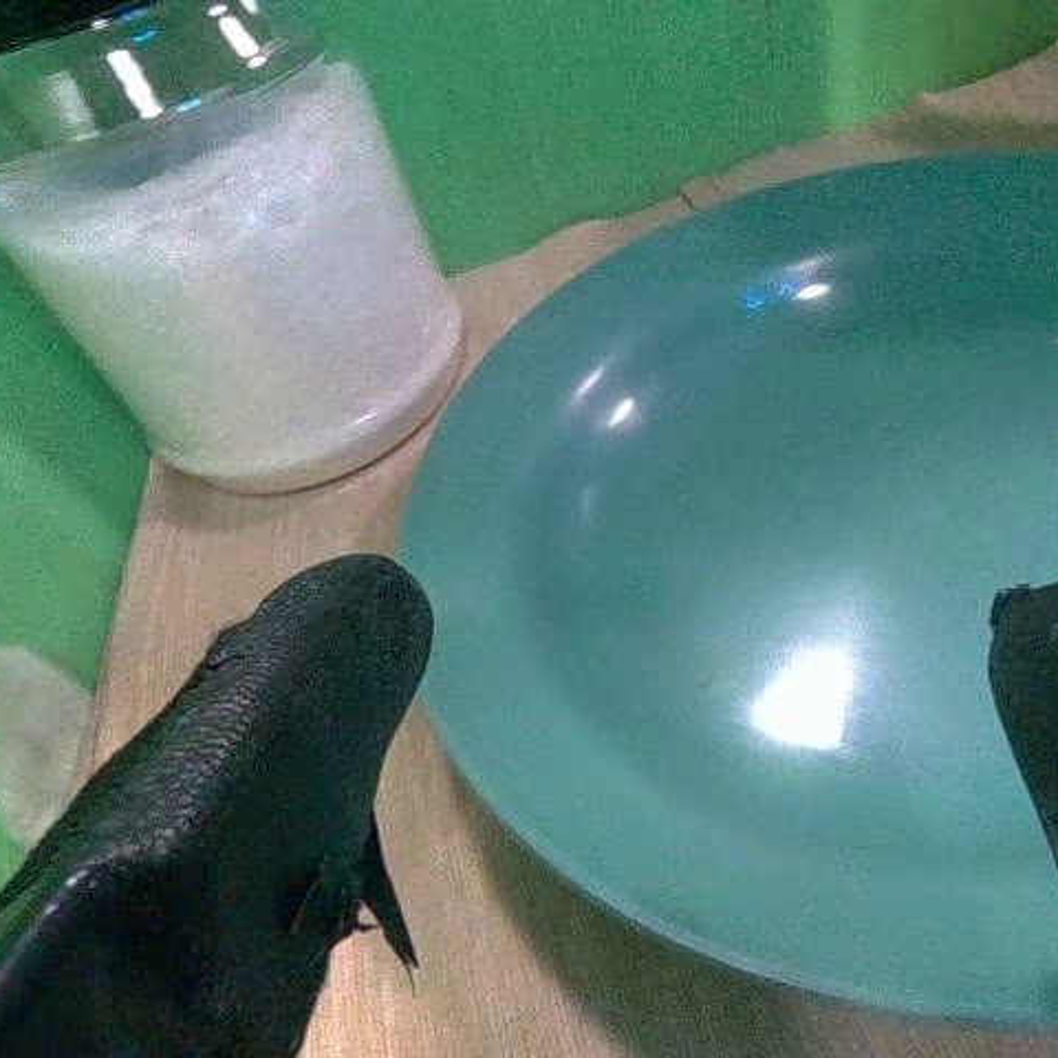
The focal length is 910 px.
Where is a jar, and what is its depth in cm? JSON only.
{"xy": [175, 164], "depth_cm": 22.1}
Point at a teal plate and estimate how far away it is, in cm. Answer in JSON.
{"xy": [728, 501], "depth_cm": 22.0}
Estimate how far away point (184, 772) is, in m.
0.062
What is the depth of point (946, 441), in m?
0.217
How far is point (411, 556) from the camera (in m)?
0.194
